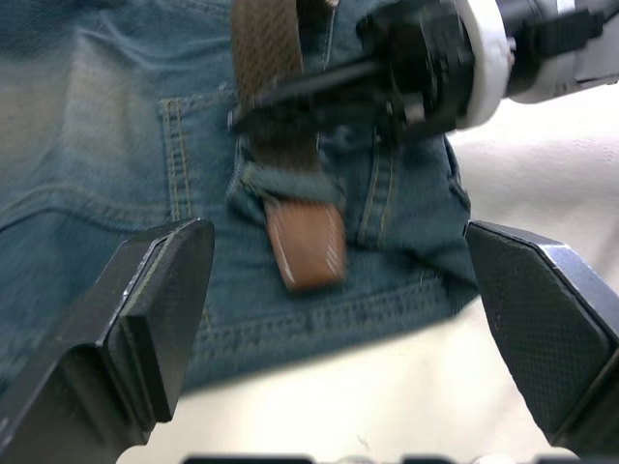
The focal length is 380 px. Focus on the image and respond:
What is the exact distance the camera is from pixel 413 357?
0.15m

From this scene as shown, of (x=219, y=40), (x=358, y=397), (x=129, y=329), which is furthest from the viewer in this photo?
(x=219, y=40)

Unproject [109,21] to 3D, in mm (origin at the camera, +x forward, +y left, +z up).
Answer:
(234, 122, 130)

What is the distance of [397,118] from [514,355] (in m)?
0.11

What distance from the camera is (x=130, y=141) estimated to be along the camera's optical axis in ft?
0.62

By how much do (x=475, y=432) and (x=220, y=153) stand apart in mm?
162

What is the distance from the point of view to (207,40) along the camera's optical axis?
234mm

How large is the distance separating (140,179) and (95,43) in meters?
0.11

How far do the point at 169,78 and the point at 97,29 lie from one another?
64 mm

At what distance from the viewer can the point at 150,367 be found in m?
0.07

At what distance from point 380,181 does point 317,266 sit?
5.3cm

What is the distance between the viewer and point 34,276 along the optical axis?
0.479 ft

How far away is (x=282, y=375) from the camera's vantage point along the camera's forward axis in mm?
142

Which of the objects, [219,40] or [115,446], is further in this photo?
[219,40]

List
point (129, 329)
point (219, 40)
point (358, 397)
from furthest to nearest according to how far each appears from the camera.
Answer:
point (219, 40), point (358, 397), point (129, 329)

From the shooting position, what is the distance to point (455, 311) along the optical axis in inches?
6.45

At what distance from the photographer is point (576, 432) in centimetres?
6.4

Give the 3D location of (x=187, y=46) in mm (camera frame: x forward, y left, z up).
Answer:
(227, 72, 110)

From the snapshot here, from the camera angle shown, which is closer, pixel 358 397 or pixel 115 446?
pixel 115 446

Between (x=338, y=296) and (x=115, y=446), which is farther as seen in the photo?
(x=338, y=296)

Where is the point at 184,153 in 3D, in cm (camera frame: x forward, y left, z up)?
(18.8, 6.1, 3.8)

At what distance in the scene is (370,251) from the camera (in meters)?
0.17

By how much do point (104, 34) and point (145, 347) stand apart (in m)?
0.23
